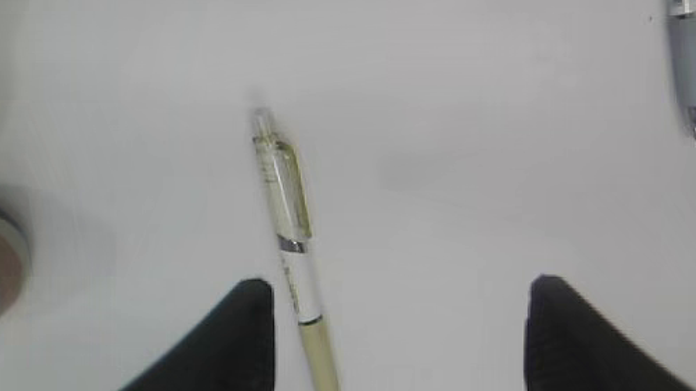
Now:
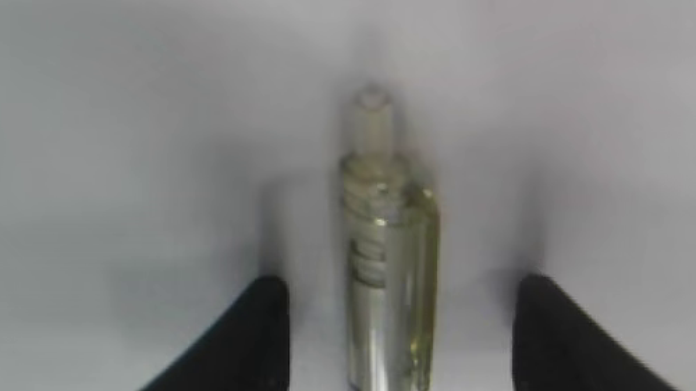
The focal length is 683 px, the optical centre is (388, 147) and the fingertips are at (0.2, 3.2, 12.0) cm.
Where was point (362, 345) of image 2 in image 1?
[276, 211]
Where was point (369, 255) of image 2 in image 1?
[268, 170]
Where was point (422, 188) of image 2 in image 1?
[284, 144]
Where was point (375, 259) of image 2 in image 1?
[271, 171]
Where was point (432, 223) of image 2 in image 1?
[291, 156]
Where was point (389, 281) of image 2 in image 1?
[278, 180]
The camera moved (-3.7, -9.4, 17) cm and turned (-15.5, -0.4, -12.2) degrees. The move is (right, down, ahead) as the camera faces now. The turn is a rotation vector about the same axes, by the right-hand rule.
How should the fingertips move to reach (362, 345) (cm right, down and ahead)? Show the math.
Match in image 1: (276, 211)
Lens distortion: small
Corrected for the turn = (276, 211) rotated by (15.5, 0.4, 12.2) degrees = (288, 1)
Disparity in y = 1 − 345 = -344 px
Pixels from centre = 1 − 147 = -146 px
Depth = (focal length × move down − pixels from centre × move ahead) ÷ disparity = (683 × (-9.4) − (-146) × 17) ÷ (-344) = (-6420.2 − (-2482)) ÷ (-344) = -3938.2 ÷ (-344) = 11.4 cm
Right of the camera = (x − centre x) × depth ÷ focal length = (362 − 388) × 11.4 ÷ 683 = -0.4 cm
Down from the camera = (y − centre y) × depth ÷ focal length = (345 − 147) × 11.4 ÷ 683 = 3.3 cm
Offset = (right, down, depth) − fingertips = (-0.4, 3.3, 11.4) − (0.2, 3.2, 12.0) = (-0.6, 0.1, -0.6) cm
Between the fingers? yes
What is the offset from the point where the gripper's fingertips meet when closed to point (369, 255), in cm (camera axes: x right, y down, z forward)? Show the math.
Match in image 1: (268, 170)
Lens distortion: small
Corrected for the turn = (268, 170) rotated by (15.5, 0.4, 12.2) degrees = (287, -43)
Disparity in y = -43 − 255 = -298 px
Pixels from centre = -43 − 147 = -190 px
Depth = (focal length × move down − pixels from centre × move ahead) ÷ disparity = (683 × (-9.4) − (-190) × 17) ÷ (-298) = (-6420.2 − (-3230)) ÷ (-298) = -3190.2 ÷ (-298) = 10.7 cm
Right of the camera = (x − centre x) × depth ÷ focal length = (369 − 388) × 10.7 ÷ 683 = -0.3 cm
Down from the camera = (y − centre y) × depth ÷ focal length = (255 − 147) × 10.7 ÷ 683 = 1.7 cm
Offset = (right, down, depth) − fingertips = (-0.3, 1.7, 10.7) − (0.2, 3.2, 12.0) = (-0.5, -1.5, -1.3) cm
Between the fingers? no
